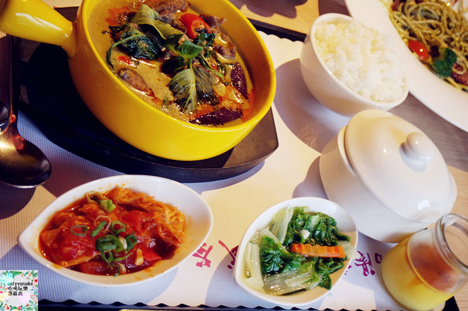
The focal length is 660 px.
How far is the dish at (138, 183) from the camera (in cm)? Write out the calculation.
Edge pixels: (25, 251), (209, 205)
Real size ≈ 12.7 cm
Apparent size = √((209 - 25)² + (251 - 205)²) = 190 px
Depth = focal length · real size / apparent size = 660 · 12.7 / 190 = 44.1 cm
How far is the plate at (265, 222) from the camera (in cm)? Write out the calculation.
Edge pixels: (238, 247), (356, 247)
Real size ≈ 9.1 cm
Apparent size = 356 - 238 = 118 px
Depth = focal length · real size / apparent size = 660 · 9.1 / 118 = 50.9 cm
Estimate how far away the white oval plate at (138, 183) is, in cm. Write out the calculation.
Edge pixels: (26, 252), (210, 207)
Real size ≈ 12.6 cm
Apparent size = √((210 - 26)² + (252 - 207)²) = 189 px
Depth = focal length · real size / apparent size = 660 · 12.6 / 189 = 44.0 cm
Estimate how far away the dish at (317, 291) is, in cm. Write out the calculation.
Edge pixels: (238, 247), (356, 247)
Real size ≈ 9.1 cm
Apparent size = 356 - 238 = 118 px
Depth = focal length · real size / apparent size = 660 · 9.1 / 118 = 50.9 cm
